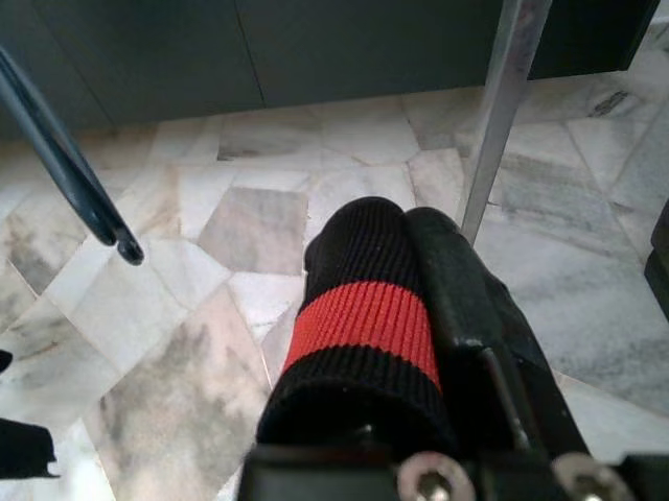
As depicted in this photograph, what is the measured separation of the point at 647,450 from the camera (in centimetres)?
65.0

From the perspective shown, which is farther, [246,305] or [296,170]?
[296,170]

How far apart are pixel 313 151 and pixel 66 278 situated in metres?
0.698

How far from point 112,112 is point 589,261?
3.573 ft

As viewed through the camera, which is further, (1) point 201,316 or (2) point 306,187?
(2) point 306,187

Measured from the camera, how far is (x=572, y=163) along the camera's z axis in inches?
39.41

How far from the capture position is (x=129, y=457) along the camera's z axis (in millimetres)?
754

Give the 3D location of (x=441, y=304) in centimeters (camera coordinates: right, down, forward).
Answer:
(1.6, 0.9, 6.5)

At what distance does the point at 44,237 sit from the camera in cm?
111.5

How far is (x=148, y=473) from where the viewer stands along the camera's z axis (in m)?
0.733

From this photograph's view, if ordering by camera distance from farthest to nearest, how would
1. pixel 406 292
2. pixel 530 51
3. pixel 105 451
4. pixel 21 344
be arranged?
1. pixel 21 344
2. pixel 105 451
3. pixel 530 51
4. pixel 406 292

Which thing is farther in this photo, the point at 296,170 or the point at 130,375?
the point at 296,170

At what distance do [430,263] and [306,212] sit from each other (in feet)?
3.177

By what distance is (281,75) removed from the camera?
0.885 metres

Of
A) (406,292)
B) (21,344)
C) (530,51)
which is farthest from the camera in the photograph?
(21,344)

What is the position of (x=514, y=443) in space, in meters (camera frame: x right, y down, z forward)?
(0.031, 0.034, 0.072)

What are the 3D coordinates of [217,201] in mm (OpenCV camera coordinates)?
(-306, -111, 1097)

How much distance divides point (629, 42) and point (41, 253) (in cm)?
141.9

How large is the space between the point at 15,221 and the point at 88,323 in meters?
0.479

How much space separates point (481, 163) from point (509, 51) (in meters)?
0.102

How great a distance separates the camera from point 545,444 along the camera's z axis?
0.075 meters

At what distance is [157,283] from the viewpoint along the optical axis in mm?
971

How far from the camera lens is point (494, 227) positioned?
3.046 ft
